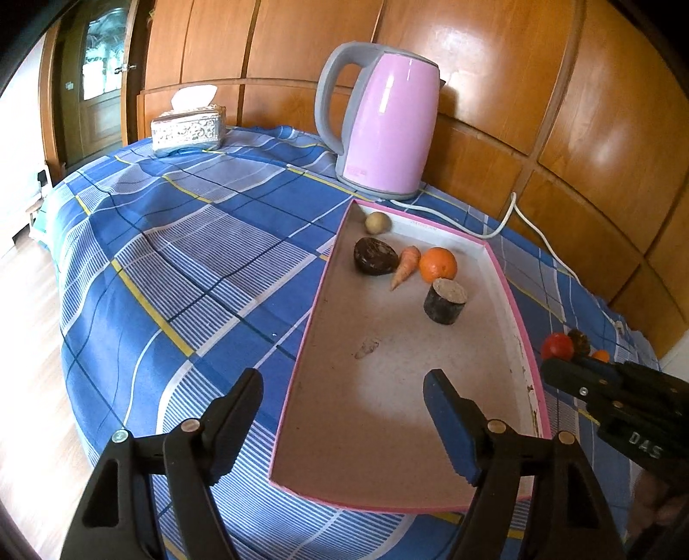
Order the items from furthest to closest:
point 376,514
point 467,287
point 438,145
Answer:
1. point 438,145
2. point 467,287
3. point 376,514

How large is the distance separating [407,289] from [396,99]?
26.5 cm

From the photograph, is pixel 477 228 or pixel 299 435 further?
pixel 477 228

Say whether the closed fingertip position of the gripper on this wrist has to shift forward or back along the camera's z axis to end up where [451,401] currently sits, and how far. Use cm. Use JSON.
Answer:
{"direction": "back", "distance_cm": 4.6}

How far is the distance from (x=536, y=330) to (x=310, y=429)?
0.290 metres

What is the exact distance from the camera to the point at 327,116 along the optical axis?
1.019 ft

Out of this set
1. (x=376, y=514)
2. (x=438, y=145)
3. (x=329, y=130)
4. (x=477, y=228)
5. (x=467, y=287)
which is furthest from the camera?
(x=438, y=145)

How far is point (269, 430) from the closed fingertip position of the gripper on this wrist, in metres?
0.061

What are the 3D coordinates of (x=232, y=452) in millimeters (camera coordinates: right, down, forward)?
(-35, 49, 70)

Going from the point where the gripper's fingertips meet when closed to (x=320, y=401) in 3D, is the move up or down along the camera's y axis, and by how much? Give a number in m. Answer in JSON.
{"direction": "down", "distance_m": 0.029}

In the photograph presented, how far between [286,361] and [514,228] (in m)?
0.529

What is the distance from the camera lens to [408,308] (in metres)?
0.229

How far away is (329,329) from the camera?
19.7 cm

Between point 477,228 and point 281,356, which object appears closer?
point 281,356

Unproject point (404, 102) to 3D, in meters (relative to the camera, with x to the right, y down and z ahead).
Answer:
(0.085, -0.271, 0.281)

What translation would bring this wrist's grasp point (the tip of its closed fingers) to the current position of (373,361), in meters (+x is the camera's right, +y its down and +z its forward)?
(0.023, 0.009, 0.054)

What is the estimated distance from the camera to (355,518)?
0.113 meters

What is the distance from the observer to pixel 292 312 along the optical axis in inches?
8.03

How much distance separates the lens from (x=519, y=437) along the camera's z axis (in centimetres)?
6.1

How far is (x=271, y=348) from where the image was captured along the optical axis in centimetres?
17.7

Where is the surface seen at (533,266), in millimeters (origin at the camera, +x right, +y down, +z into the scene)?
(339, -59, 377)

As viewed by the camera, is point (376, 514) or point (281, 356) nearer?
point (376, 514)

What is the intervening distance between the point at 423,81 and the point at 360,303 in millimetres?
323

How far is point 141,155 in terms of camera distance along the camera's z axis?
0.423 metres

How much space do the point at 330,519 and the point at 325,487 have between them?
0.076 ft

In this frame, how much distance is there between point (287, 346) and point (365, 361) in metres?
0.056

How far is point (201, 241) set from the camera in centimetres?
24.4
